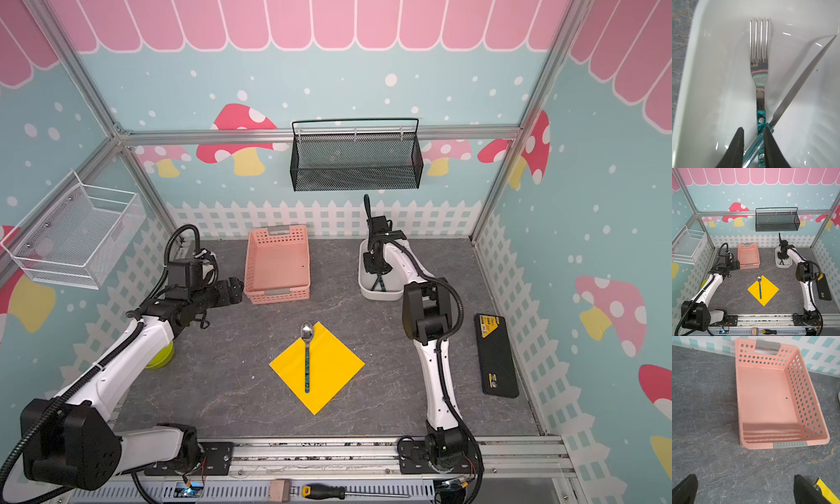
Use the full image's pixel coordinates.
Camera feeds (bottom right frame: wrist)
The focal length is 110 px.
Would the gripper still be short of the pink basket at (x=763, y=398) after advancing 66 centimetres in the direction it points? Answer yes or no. No.
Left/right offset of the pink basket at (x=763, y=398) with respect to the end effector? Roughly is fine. 7 centimetres right.
